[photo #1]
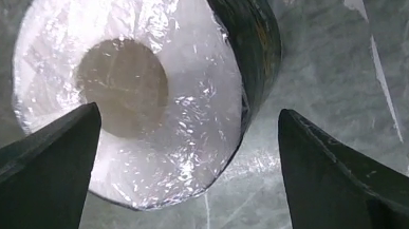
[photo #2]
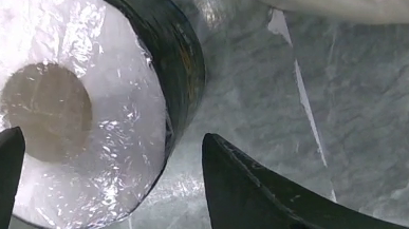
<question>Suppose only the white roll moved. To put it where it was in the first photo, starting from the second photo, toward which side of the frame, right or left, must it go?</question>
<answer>Right.</answer>
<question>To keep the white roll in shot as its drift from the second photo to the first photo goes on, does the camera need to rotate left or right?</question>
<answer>Right.</answer>
